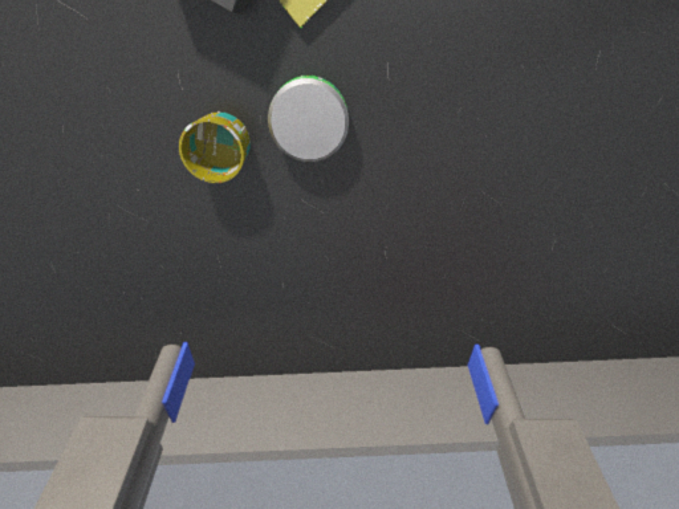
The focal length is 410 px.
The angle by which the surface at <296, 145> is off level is 0 degrees.
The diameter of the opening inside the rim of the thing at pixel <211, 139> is 61 millimeters.
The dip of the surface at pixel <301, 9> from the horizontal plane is 0 degrees.
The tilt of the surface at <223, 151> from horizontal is 0 degrees.
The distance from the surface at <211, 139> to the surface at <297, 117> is 108 millimeters.
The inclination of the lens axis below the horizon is 61 degrees.
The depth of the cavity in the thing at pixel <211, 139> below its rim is 42 millimeters.
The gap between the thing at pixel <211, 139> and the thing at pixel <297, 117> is 29 millimeters.
